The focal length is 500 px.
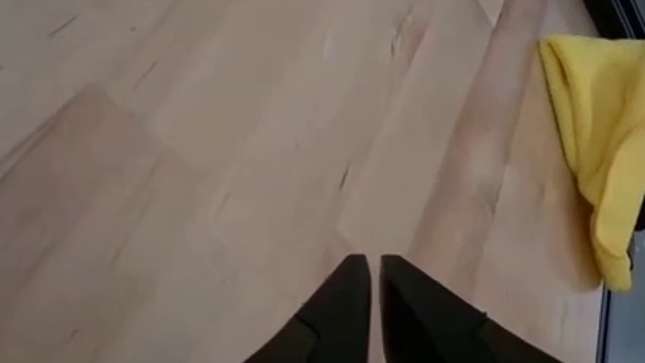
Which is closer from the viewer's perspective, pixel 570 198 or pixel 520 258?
pixel 520 258

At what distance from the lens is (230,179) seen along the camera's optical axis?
0.160 metres

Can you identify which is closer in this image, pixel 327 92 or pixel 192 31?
pixel 192 31

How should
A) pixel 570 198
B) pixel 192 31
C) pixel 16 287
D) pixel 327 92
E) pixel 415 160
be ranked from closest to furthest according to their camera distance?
pixel 16 287 → pixel 192 31 → pixel 327 92 → pixel 415 160 → pixel 570 198

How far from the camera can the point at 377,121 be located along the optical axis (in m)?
0.215

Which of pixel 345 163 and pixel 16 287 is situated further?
pixel 345 163

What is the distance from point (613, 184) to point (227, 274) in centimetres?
27.9

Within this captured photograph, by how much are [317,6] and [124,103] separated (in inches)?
3.72

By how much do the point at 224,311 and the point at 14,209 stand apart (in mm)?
63

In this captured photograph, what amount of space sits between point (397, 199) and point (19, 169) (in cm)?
14.2

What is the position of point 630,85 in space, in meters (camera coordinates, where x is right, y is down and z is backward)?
(0.212, -0.066, -0.337)

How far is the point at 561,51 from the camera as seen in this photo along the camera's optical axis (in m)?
0.339

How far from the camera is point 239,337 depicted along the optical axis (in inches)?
6.00

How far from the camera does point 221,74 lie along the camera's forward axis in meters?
0.164

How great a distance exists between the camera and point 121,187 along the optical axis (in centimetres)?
13.6

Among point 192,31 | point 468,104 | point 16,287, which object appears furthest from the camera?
point 468,104

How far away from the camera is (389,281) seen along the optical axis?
3.47 inches

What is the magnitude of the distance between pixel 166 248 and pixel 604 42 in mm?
358

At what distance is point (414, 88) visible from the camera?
237 mm

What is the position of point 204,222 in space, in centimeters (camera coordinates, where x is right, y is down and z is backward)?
(-3.6, 1.3, -15.1)

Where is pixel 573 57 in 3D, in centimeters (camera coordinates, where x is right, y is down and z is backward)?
(17.4, -8.6, -34.0)

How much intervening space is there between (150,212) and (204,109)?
37 mm

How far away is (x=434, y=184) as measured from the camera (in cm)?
23.5
